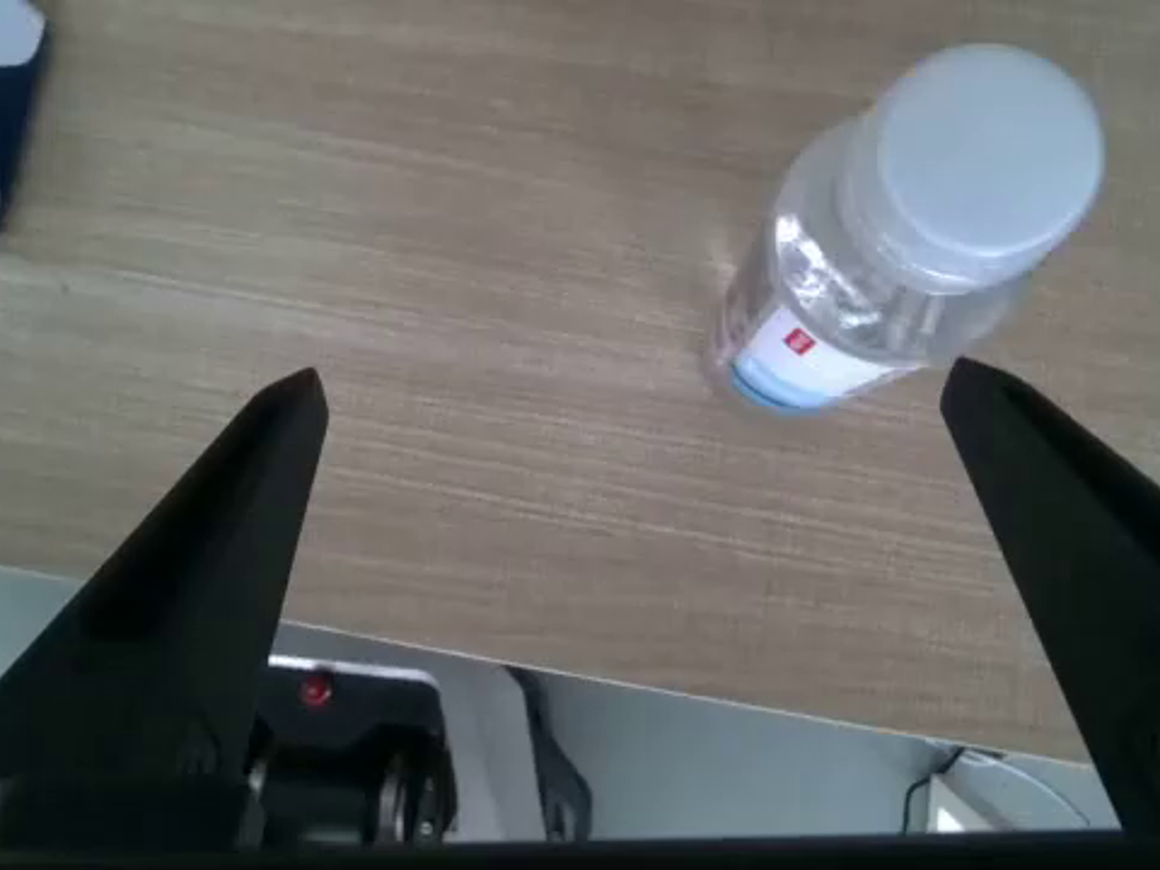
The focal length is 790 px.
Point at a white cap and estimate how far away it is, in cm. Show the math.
Position in the image: (972, 172)
Opposite edges: (892, 88), (1051, 247)
Apparent span = √((1051 − 892)² + (247 − 88)²) = 225 px
Actual span ≈ 4.3 cm
Distance from the camera = focal length × actual span / apparent span = 790 × 4.3 / 225 = 15.1 cm
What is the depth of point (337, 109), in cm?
35.2
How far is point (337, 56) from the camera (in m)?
0.35
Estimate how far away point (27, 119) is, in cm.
35.9
